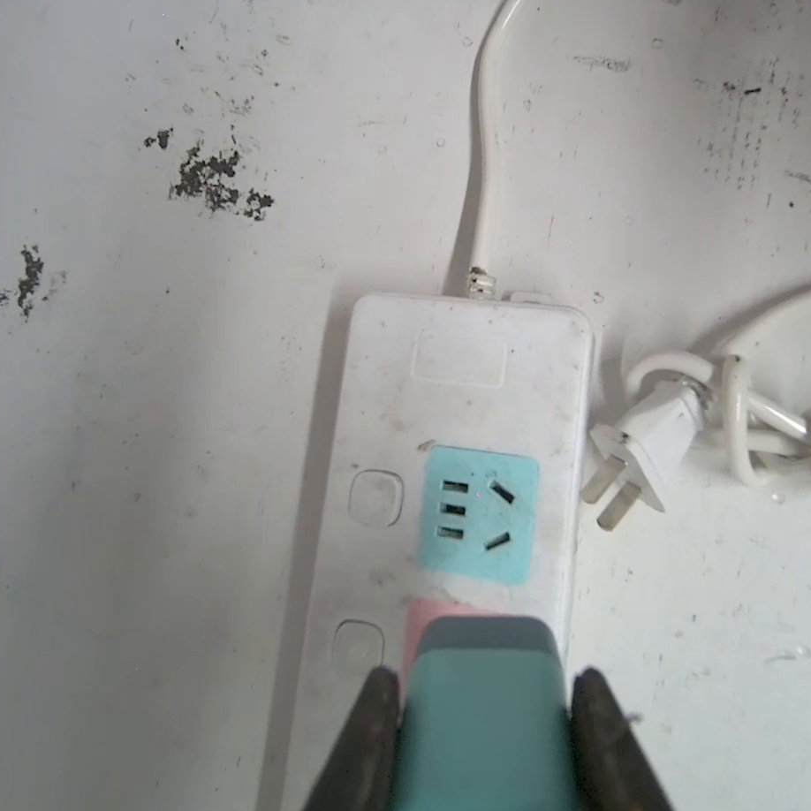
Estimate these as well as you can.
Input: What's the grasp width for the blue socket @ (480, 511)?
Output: about 0.034 m
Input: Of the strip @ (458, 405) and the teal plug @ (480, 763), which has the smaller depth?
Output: the teal plug
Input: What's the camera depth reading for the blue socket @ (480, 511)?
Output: about 0.176 m
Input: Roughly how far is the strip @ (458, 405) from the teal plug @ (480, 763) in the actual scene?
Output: about 0.111 m
